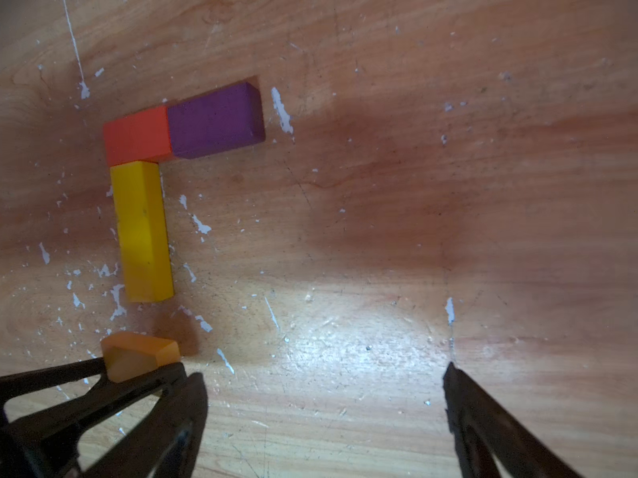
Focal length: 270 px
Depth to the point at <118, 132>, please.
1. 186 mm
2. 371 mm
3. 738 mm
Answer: 1. 186 mm
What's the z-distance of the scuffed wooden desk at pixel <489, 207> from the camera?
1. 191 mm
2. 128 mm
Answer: 2. 128 mm
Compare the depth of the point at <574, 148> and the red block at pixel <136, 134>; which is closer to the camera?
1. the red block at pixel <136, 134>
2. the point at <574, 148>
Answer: 2. the point at <574, 148>
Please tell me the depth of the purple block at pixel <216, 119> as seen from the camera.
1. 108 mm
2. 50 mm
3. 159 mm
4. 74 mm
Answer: 3. 159 mm
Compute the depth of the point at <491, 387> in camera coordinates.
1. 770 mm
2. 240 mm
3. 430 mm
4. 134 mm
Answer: 4. 134 mm
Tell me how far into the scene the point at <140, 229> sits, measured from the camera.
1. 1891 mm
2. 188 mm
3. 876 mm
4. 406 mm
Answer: 2. 188 mm
